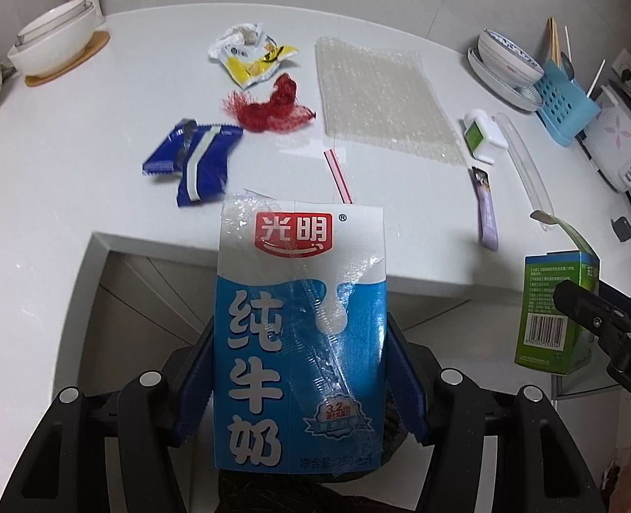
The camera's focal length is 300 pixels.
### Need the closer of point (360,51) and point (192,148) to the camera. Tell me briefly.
Point (192,148) is nearer.

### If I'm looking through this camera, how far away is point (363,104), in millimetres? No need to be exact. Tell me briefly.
Roughly 314 millimetres from the viewpoint.

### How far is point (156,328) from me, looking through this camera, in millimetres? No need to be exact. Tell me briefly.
Estimated at 434 millimetres.

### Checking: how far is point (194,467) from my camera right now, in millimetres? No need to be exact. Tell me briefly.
Depth: 747 millimetres.

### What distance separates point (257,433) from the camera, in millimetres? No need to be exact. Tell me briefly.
Point (257,433) sits about 90 millimetres away.

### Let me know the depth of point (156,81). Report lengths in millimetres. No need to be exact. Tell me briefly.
Point (156,81) sits about 285 millimetres away.

